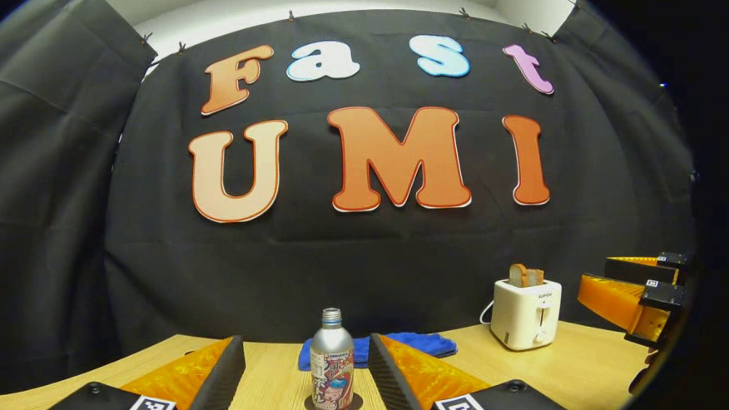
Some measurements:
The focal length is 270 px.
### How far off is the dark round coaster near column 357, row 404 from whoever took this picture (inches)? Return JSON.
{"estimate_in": 12.2}

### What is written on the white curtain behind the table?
The curtain is black, not white; it displays "Fast UMI".

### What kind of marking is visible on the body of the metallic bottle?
The bottle's body is covered with a colorful printed illustration.

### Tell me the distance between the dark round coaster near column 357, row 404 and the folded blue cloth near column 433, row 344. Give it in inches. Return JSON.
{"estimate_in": 10.5}

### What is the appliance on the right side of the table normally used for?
It is a toaster, which is normally used for browning slices of bread.

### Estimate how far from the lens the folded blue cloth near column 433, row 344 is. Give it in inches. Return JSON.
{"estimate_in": 20.4}

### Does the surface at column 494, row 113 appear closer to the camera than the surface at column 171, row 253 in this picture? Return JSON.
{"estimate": false}

